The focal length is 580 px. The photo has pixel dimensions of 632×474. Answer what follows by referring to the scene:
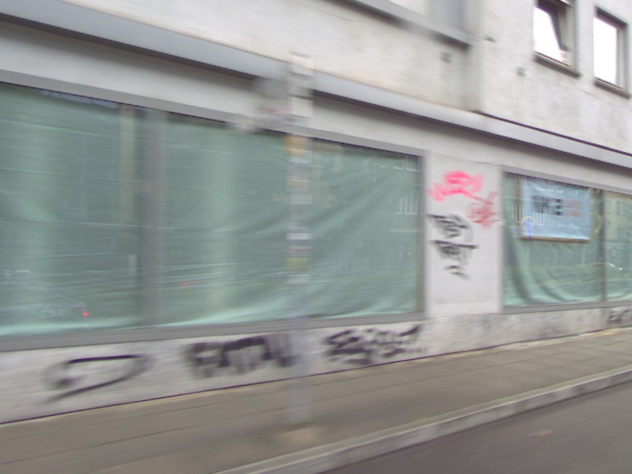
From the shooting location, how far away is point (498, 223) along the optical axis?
8.28m

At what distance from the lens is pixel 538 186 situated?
8906 millimetres

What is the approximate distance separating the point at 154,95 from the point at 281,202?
1624mm

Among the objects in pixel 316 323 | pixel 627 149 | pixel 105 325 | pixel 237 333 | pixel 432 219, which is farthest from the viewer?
pixel 627 149

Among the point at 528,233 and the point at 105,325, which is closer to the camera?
the point at 105,325

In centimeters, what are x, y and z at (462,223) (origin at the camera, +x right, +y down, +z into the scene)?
(205, -19, 788)

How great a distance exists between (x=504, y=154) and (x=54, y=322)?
20.5 feet

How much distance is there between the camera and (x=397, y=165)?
7324 millimetres

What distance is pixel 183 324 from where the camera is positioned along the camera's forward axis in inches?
226

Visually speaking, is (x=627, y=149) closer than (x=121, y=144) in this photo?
No

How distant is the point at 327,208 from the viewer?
678cm

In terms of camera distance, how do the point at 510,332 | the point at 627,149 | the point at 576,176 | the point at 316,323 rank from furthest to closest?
1. the point at 627,149
2. the point at 576,176
3. the point at 510,332
4. the point at 316,323

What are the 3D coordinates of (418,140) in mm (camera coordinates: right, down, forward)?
(1351, -1211, 7457)

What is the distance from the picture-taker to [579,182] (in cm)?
957

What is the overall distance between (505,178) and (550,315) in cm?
231

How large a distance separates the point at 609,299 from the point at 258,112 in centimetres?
780

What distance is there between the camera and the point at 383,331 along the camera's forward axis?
22.8 ft

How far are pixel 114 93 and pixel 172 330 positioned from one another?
2134mm

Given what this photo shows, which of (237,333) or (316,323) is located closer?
(237,333)

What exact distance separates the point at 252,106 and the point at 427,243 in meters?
2.86

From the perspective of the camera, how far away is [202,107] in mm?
5896

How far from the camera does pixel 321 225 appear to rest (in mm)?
6709

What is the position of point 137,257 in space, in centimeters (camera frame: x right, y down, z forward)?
(-160, 18, 554)
